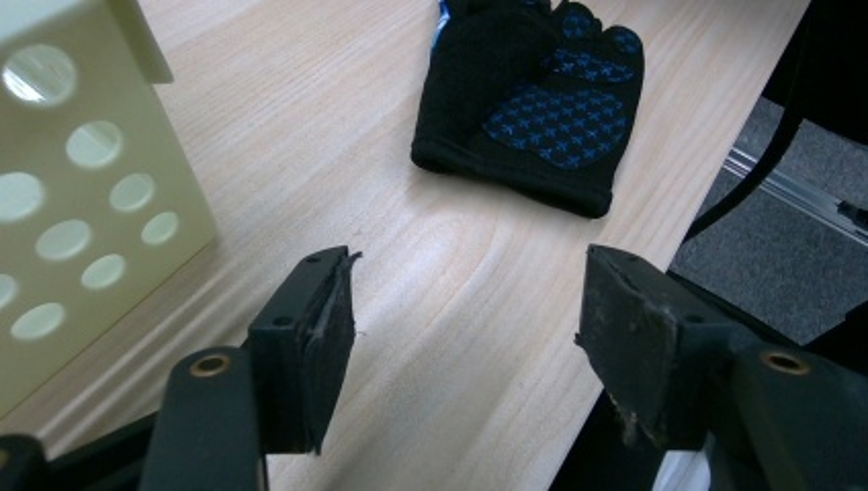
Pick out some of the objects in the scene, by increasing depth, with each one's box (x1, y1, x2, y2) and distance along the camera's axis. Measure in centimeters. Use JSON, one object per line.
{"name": "beige plastic basket", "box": [0, 0, 215, 415], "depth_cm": 8.7}
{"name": "black glove", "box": [411, 0, 643, 217], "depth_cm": 16.3}

